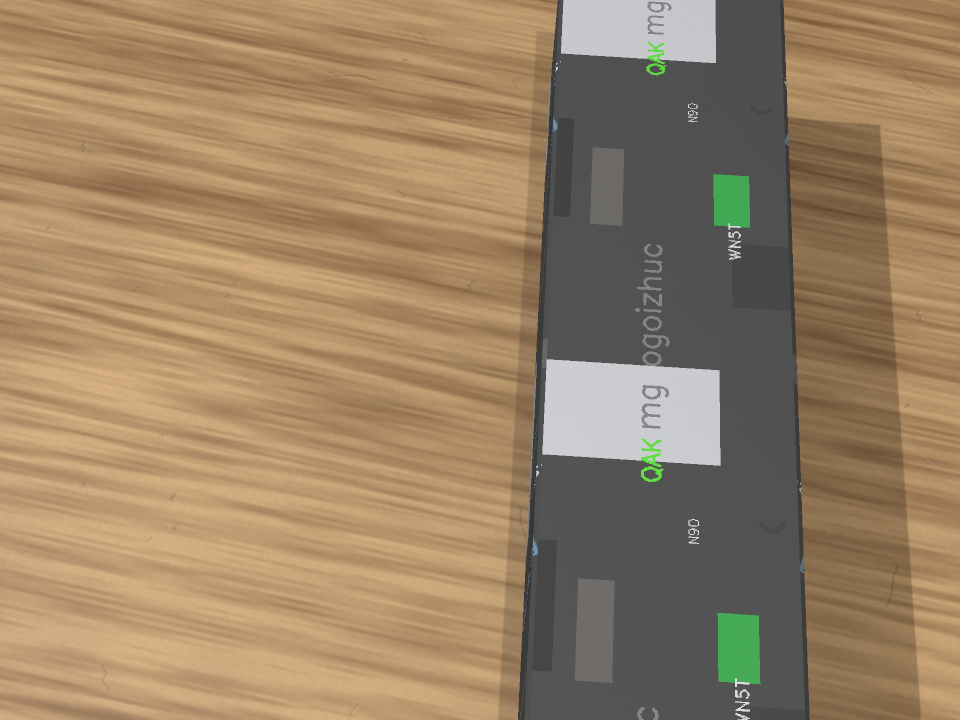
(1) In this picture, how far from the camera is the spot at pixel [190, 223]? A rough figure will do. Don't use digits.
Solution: thirty-eight centimetres
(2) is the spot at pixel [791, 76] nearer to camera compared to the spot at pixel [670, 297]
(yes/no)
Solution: no
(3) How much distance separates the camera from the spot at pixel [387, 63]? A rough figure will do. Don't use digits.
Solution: forty centimetres
